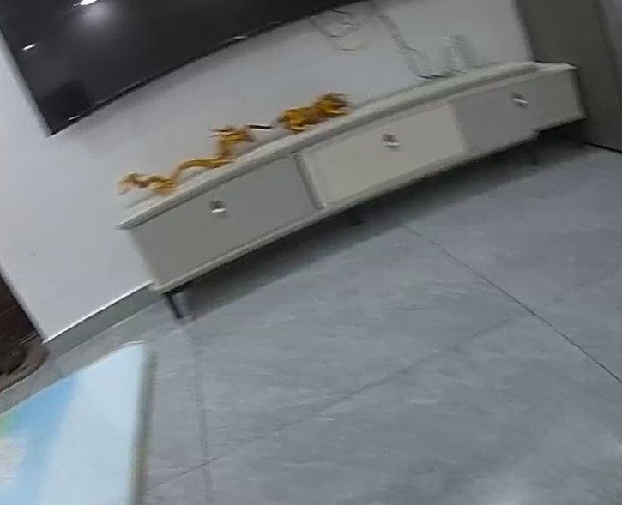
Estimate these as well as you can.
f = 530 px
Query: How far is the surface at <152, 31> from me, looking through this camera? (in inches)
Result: 70.1 inches
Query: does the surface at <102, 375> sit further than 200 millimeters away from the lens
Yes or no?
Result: yes
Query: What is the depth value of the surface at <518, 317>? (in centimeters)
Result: 112.9 centimeters
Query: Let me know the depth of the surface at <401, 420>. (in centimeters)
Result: 95.5 centimeters
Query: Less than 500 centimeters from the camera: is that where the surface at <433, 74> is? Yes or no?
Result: yes
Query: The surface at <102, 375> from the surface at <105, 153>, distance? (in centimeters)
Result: 164.2 centimeters
